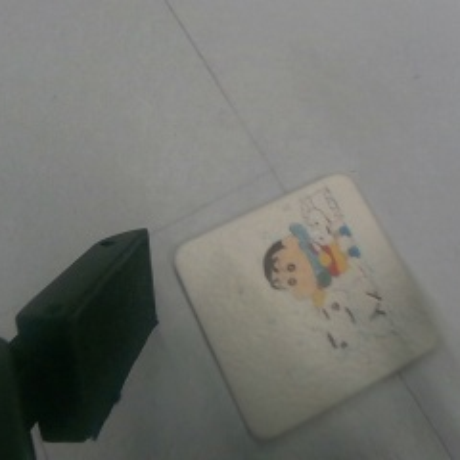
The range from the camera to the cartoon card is 116 mm.
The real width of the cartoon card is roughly 58 mm.
